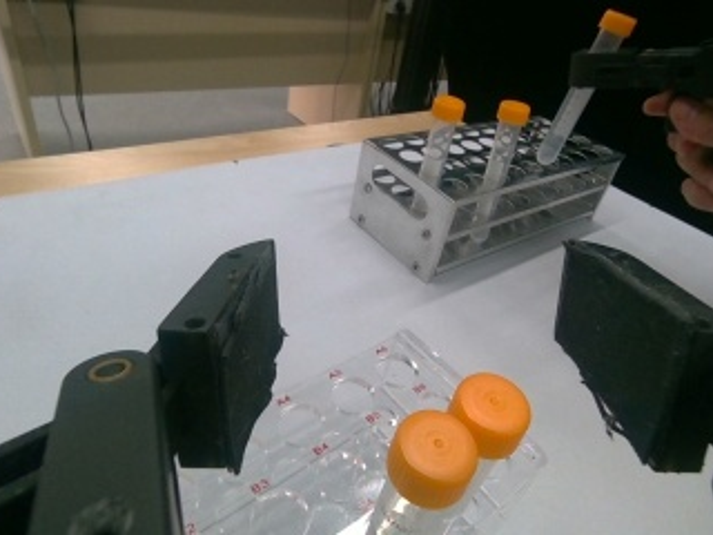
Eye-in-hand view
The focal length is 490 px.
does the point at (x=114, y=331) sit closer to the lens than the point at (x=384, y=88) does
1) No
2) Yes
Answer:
2)
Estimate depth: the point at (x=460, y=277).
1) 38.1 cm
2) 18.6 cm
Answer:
1)
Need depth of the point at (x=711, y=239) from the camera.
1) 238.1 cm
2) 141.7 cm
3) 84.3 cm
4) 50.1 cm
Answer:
4)
